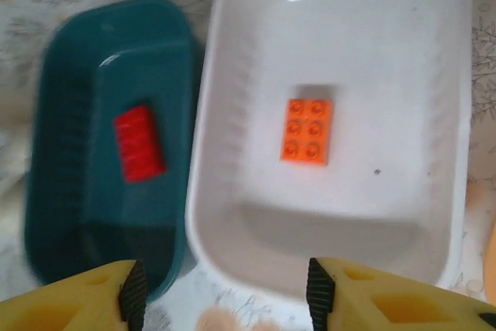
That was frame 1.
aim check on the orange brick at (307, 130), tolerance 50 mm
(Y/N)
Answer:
N
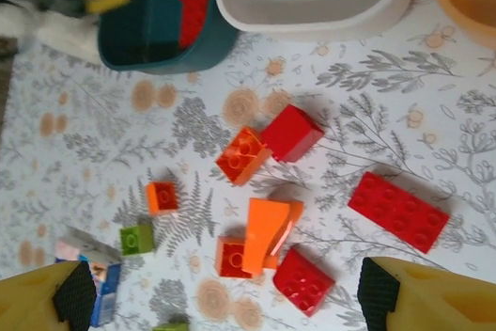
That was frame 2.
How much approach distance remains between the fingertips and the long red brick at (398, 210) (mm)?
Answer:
Something like 146 mm.
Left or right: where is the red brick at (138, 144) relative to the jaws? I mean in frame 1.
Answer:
I'm going with left.
